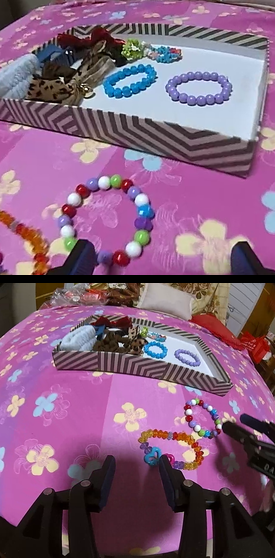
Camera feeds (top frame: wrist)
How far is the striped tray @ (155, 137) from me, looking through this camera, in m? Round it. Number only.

0.18

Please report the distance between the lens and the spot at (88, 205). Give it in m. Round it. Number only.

0.17

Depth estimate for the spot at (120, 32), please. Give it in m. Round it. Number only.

0.39

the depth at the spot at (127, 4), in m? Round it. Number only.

0.70

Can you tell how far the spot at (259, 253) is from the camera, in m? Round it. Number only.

0.13

